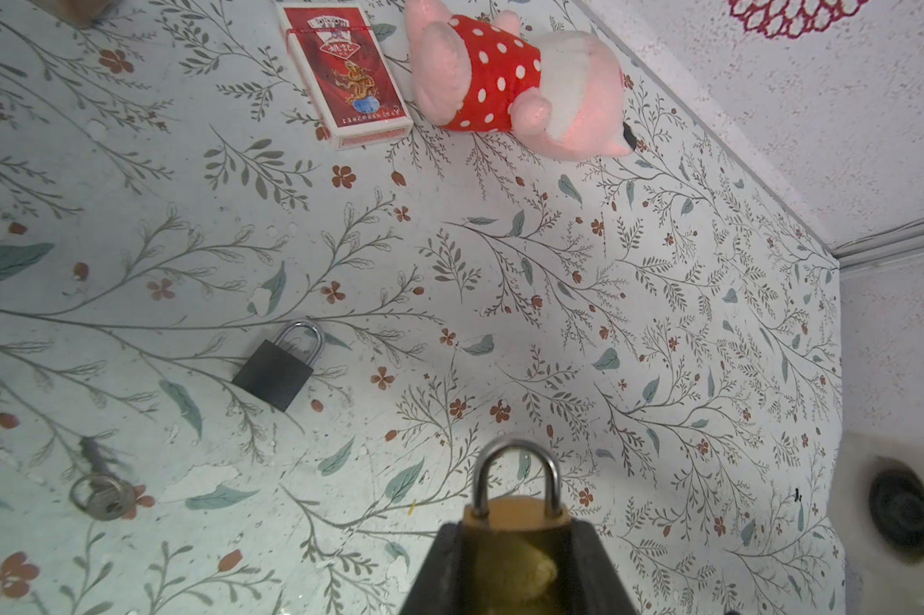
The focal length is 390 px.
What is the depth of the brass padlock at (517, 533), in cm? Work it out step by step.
True span: about 2.3 cm
Opposite edges: (462, 530), (567, 536)
Apparent span = sqrt((567 - 462)^2 + (536 - 530)^2) = 105 px
Depth = focal length * true span / apparent span = 390 * 2.3 / 105 = 8.5 cm
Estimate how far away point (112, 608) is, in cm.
18.7
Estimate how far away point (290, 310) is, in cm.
24.7
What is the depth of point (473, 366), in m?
0.301
